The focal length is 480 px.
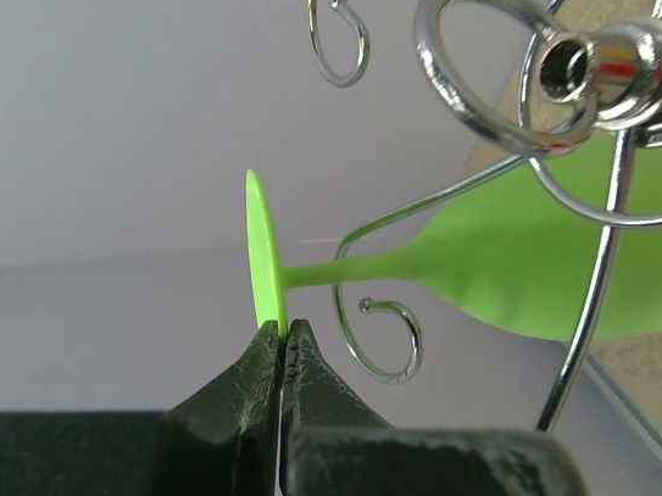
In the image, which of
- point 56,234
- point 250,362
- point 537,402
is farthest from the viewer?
point 537,402

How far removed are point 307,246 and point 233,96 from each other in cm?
21.6

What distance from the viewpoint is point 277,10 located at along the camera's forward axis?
0.398 metres

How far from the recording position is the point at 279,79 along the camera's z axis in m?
0.441

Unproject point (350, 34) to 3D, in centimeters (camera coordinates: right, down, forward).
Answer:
(1.7, -19.6, 43.5)

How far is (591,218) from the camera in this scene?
10.0 centimetres

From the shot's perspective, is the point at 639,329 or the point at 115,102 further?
the point at 115,102

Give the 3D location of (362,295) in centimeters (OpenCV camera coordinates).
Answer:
(3.6, 5.5, 54.9)

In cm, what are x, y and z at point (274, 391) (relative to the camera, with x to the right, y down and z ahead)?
(-1.1, 2.8, 9.0)

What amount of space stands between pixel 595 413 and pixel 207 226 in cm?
44.8

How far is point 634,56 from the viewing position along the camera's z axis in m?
0.080

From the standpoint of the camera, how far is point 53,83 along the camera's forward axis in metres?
0.370

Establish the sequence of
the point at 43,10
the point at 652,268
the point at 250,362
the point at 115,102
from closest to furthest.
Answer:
1. the point at 250,362
2. the point at 652,268
3. the point at 43,10
4. the point at 115,102

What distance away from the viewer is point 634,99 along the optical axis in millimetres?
83

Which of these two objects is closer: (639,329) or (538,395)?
(639,329)

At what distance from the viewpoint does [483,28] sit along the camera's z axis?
0.476 m

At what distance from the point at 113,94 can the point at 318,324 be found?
0.962 feet

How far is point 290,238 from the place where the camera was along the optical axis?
58.2cm

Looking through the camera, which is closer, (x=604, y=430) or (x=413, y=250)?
(x=413, y=250)

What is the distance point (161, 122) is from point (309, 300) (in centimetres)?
23.8

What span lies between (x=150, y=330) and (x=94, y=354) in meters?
0.053

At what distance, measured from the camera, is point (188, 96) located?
1.378ft

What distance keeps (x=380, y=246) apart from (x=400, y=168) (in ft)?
0.354
